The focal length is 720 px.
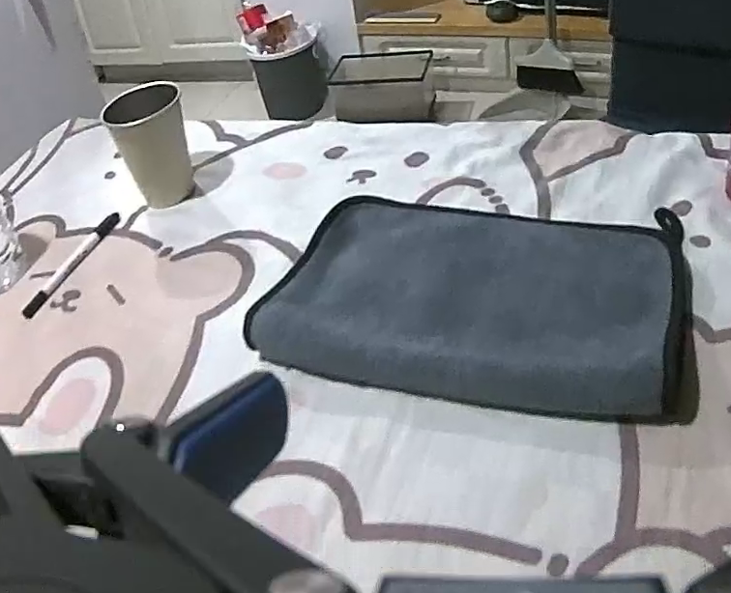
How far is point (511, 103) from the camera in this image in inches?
83.53

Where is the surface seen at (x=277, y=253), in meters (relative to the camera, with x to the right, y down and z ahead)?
(-0.075, -0.035, 0.612)

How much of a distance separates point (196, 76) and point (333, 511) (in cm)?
257.8

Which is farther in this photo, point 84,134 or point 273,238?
point 84,134

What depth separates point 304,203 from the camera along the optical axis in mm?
659

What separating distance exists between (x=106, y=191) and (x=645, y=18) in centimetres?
90.3

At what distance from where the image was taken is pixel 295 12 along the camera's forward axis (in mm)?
2305

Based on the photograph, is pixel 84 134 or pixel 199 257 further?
pixel 84 134

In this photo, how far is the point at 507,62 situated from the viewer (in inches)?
83.69

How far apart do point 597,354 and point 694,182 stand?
9.53 inches

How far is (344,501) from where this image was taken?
42.4cm

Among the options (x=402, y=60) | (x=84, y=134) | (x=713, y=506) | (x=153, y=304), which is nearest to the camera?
(x=713, y=506)

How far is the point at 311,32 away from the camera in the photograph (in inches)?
87.56

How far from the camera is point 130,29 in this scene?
2.66 m

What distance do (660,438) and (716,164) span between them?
1.015 feet

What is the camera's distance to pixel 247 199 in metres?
0.68

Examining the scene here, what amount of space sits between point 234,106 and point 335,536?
7.469 ft

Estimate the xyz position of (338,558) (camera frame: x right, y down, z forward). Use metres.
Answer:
(-0.020, 0.150, 0.395)

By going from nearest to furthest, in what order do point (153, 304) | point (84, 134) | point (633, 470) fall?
point (633, 470) → point (153, 304) → point (84, 134)

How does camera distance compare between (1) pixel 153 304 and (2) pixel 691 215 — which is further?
(1) pixel 153 304

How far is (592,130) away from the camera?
659mm

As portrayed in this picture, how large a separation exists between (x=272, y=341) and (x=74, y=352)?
0.19 metres

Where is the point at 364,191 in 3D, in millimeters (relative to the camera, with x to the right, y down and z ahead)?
(-2, -95, 656)
